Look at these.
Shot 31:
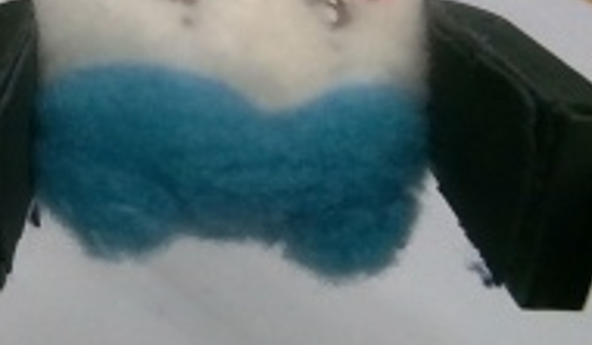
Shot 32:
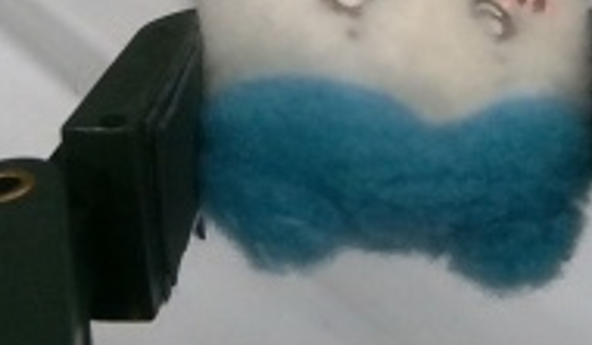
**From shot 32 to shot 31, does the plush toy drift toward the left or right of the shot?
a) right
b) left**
b

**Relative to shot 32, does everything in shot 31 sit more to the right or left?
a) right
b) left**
b

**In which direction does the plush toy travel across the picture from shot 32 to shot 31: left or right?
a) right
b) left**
b

